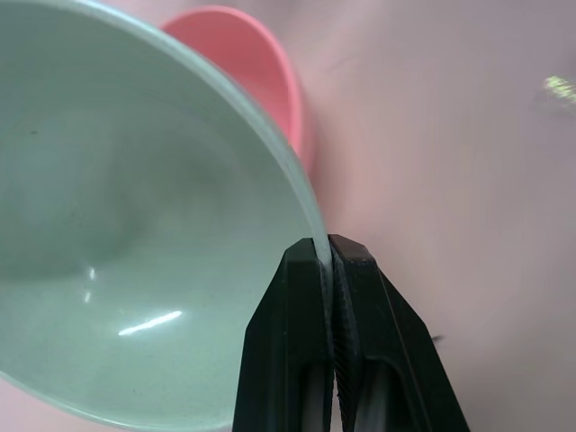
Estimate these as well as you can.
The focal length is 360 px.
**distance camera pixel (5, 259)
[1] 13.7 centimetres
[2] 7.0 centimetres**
[1] 13.7 centimetres

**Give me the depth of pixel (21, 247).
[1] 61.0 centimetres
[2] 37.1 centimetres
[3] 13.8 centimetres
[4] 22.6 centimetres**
[3] 13.8 centimetres

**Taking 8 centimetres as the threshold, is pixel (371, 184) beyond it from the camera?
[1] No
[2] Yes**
[2] Yes

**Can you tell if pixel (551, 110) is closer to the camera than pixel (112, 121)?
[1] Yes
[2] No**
[2] No

